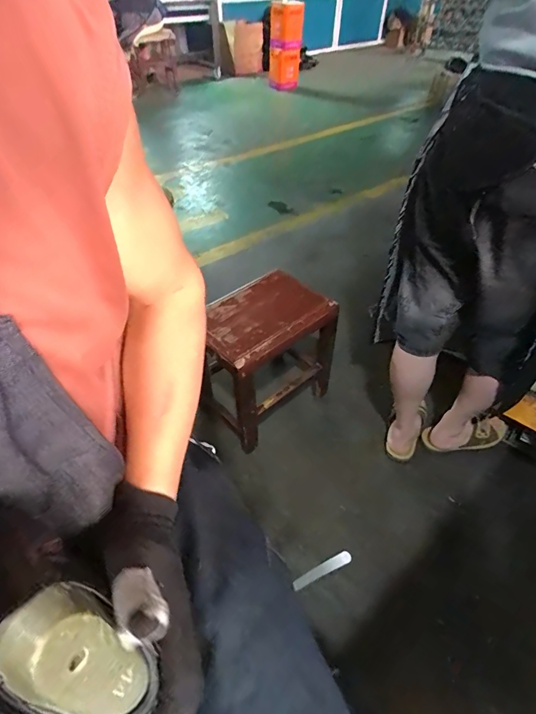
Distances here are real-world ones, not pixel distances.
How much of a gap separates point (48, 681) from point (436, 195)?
0.91 metres

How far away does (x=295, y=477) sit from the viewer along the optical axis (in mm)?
1227

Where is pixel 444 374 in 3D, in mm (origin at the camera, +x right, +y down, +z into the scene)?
(494, 49, 1121)

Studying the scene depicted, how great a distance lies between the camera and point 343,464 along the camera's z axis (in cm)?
126.9

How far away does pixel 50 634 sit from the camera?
178 mm

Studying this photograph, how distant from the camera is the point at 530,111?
527mm

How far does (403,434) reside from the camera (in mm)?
1161

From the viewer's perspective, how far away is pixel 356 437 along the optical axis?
1.31 metres

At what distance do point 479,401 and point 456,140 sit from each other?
2.086 feet

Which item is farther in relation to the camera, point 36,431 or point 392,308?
point 392,308

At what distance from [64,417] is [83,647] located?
123mm

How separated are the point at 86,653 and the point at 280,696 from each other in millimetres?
178

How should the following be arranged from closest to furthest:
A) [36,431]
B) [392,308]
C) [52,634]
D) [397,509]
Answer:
[52,634] < [36,431] < [392,308] < [397,509]

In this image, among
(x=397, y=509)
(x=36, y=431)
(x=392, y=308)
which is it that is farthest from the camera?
(x=397, y=509)

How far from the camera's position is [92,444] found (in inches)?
10.78

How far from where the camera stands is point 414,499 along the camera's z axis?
1.17 meters

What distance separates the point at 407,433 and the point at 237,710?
964 millimetres

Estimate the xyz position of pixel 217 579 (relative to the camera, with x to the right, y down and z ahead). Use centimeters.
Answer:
(-4.4, 19.7, 35.3)

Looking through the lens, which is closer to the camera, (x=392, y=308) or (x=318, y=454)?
(x=392, y=308)

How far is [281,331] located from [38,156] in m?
0.84

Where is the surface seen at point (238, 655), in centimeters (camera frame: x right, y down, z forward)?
(-2.4, 23.6, 31.6)

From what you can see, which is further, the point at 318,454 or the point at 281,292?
the point at 318,454

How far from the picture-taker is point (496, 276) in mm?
746
